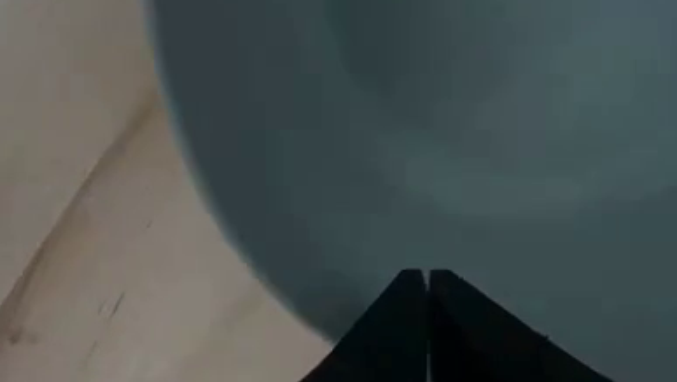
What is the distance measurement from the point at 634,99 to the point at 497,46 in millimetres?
40

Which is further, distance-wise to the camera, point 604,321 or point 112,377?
point 112,377

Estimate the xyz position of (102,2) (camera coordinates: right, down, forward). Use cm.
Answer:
(-6.8, -5.4, 16.9)

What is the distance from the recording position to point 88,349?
212mm

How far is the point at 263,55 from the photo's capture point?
0.413ft

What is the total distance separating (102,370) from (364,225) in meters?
0.136

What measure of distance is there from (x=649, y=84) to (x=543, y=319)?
0.073 meters

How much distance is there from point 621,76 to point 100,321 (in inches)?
7.46

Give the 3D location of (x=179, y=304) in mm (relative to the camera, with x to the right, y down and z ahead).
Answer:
(-58, 41, 211)

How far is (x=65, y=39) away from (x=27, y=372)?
121 mm

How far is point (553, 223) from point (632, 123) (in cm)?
3.6

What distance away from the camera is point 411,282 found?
94 mm

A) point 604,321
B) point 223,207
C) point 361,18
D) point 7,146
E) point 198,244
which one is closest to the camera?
point 223,207

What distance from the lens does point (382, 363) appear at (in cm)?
6.6

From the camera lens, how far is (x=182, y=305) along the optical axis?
21.1 centimetres

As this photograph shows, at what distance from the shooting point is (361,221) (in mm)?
138

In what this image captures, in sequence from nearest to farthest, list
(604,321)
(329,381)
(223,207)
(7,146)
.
(329,381) < (223,207) < (604,321) < (7,146)

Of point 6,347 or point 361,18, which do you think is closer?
point 361,18

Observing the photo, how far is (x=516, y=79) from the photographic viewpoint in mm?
155

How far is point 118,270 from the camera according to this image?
0.202 meters

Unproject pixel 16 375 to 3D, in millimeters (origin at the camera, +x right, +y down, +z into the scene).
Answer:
(-115, 67, 211)

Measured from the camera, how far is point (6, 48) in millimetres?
169

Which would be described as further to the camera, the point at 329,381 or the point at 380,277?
the point at 380,277
